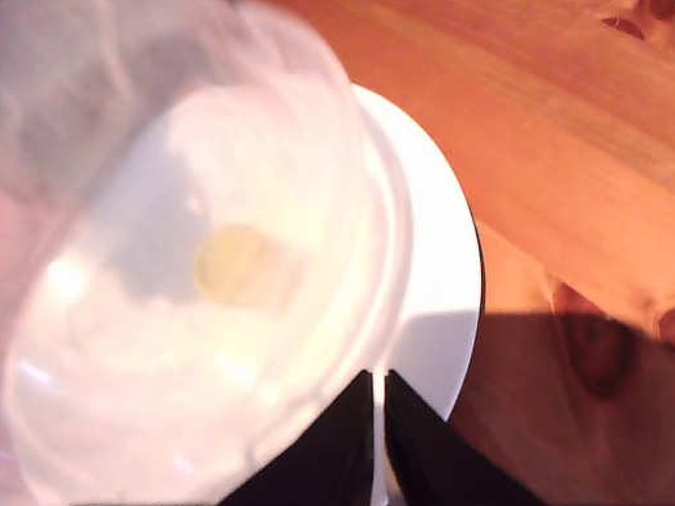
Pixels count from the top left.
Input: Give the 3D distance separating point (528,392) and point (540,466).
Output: around 0.9 in
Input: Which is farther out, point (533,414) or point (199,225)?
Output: point (199,225)
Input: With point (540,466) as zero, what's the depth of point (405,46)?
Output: around 3.2 in
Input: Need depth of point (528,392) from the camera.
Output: around 7.6 in
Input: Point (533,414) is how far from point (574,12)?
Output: around 6.4 in
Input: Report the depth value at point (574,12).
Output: around 9.4 in
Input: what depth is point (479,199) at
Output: around 8.9 in
